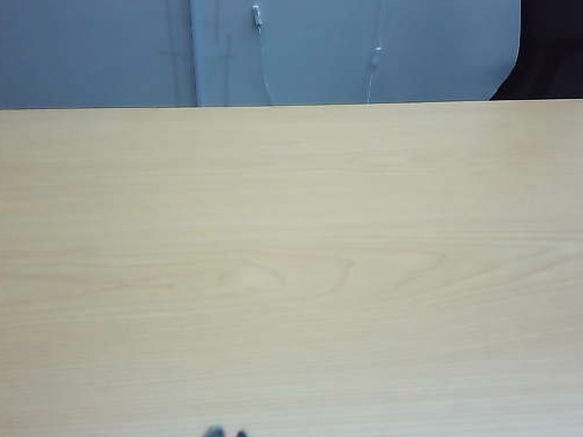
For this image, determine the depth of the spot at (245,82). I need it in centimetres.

201.0

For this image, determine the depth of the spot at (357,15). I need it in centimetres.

193.3

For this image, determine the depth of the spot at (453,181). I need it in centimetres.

53.2

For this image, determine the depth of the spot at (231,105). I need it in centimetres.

205.0

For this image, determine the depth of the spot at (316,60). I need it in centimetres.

199.8

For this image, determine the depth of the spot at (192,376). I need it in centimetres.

29.7

